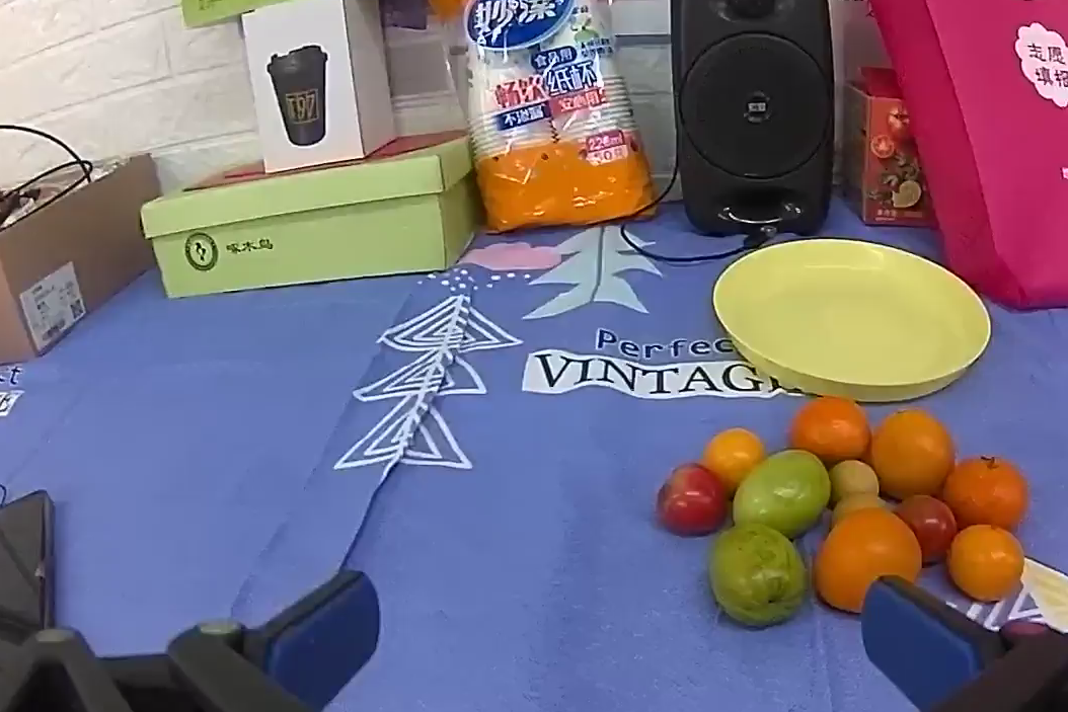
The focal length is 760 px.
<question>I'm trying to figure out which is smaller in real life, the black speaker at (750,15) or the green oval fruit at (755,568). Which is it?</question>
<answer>the green oval fruit</answer>
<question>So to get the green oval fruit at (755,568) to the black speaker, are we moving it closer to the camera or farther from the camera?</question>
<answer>farther</answer>
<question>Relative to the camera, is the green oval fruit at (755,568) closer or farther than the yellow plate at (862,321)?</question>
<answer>closer</answer>
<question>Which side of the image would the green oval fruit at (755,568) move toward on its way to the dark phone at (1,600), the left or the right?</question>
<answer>left</answer>
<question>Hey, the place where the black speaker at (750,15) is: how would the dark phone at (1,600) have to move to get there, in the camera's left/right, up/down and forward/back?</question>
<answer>right by 43 centimeters, up by 40 centimeters, forward by 23 centimeters</answer>
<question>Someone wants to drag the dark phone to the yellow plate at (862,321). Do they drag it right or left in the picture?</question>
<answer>right</answer>
